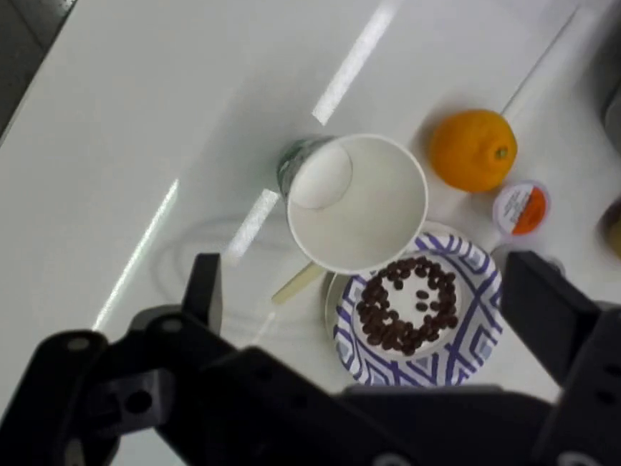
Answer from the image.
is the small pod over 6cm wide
Nope.
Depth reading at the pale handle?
44.7cm.
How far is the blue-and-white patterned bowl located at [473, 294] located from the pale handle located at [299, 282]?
15.4cm.
